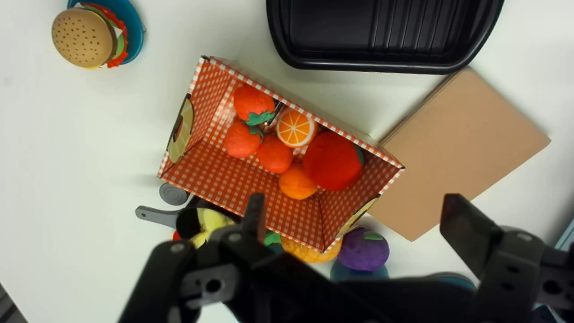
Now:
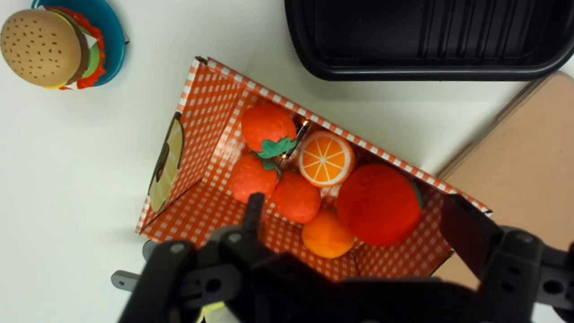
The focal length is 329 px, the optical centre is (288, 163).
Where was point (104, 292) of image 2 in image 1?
[126, 224]
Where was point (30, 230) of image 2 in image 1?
[66, 174]
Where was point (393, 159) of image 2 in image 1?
[338, 131]
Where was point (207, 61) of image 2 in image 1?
[209, 59]
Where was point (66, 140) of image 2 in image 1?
[95, 105]
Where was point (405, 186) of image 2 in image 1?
[351, 149]
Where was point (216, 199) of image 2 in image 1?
[214, 154]
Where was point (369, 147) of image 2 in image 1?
[322, 122]
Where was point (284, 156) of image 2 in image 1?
[266, 123]
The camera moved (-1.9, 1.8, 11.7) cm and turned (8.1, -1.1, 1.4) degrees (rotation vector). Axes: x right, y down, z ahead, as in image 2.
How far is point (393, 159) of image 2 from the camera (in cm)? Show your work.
In image 1: (338, 131)
Lens distortion: small
Corrected for the turn = (338, 131) rotated by (-8.1, 1.1, -1.4) degrees = (344, 176)
Shift in x = 344 − 393 = -49 px
Pixels from centre = 344 − 288 = 56 px
Depth = (focal length × move right − pixels from centre × move ahead) / shift = (329 × (-1.9) − 56 × 11.7) / (-49) = (-625.1 − 655.2) / (-49) = -1280.3 / (-49) = 26.1 cm
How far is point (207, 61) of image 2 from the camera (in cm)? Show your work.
In image 1: (209, 59)
Lens distortion: small
Corrected for the turn = (209, 59) rotated by (-8.1, 1.1, -1.4) degrees = (216, 110)
Shift in y = 110 − 61 = 49 px
Pixels from centre = 110 − 163 = -53 px
Depth = (focal length × move down − pixels from centre × move ahead) / shift = (329 × 1.8 − (-53) × 11.7) / 49 = (592.2 − (-620.1)) / 49 = 1212.3 / 49 = 24.7 cm
